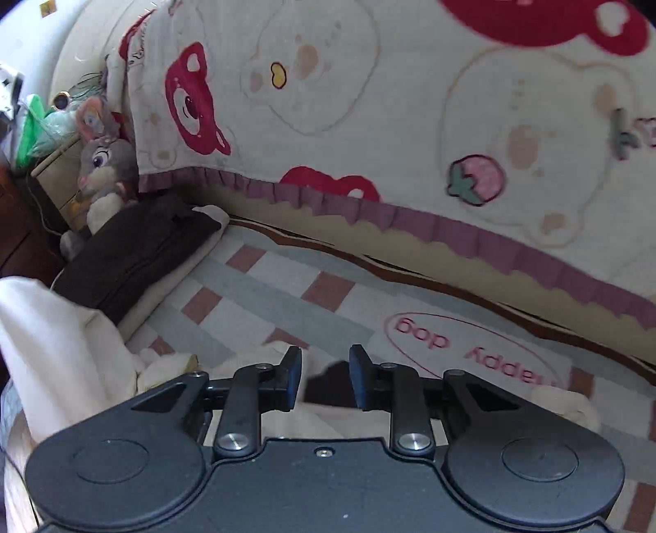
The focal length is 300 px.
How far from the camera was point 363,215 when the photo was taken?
1.438ft

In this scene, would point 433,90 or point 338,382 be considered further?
point 338,382

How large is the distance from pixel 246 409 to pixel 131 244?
60.9 cm

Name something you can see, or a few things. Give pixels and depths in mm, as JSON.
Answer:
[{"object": "bear-print quilt", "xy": [369, 123], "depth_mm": 324}, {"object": "checked mat", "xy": [287, 295], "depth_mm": 498}, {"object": "brown folded garment", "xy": [135, 242], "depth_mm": 539}]

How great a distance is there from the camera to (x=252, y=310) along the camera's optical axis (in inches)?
19.40

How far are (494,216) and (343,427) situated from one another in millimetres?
300

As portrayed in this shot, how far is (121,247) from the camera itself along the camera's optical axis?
1.736ft

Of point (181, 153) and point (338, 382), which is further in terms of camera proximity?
point (181, 153)

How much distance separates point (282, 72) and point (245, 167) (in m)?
0.22

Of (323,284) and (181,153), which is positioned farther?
(181,153)

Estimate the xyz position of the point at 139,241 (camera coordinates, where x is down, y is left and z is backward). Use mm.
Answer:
(-96, 370, -540)

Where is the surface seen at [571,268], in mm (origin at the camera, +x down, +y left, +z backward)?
(-24, -296, -271)

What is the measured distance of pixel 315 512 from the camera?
0.04 meters

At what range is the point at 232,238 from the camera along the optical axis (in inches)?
25.17

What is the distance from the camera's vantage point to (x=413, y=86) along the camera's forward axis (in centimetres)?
26.0

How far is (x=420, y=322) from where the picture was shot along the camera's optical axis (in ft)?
1.35

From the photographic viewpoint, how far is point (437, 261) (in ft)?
1.36

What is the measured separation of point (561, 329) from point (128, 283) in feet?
2.36
